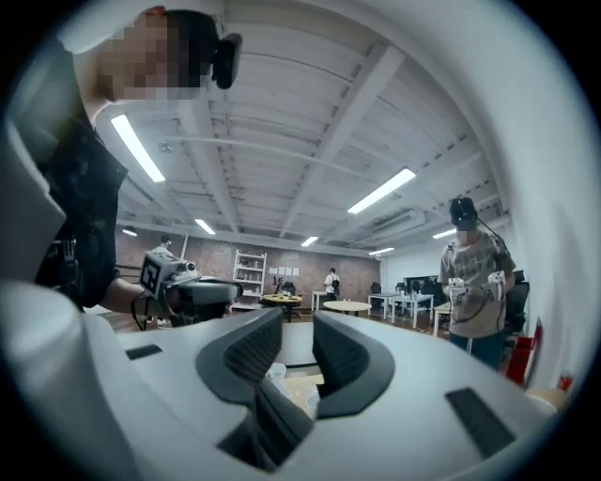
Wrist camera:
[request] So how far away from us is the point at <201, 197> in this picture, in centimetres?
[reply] It's roughly 326.0 cm from the lens.
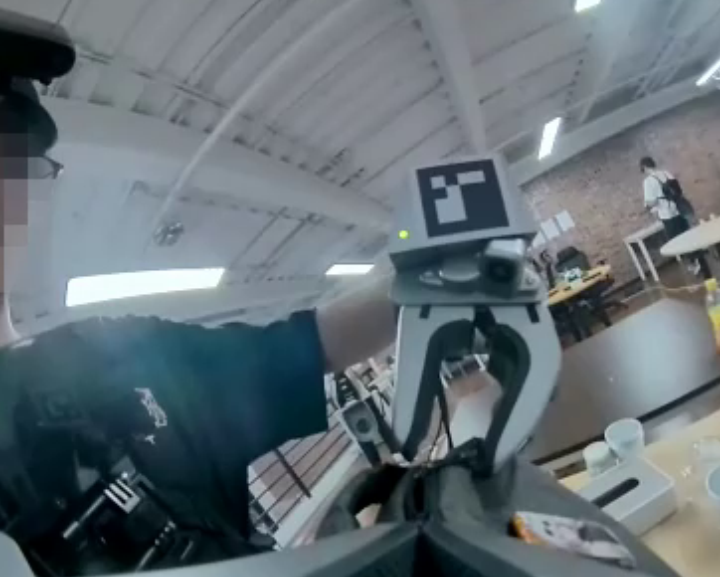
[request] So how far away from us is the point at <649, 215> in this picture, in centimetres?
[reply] It's roughly 348.5 cm from the lens.
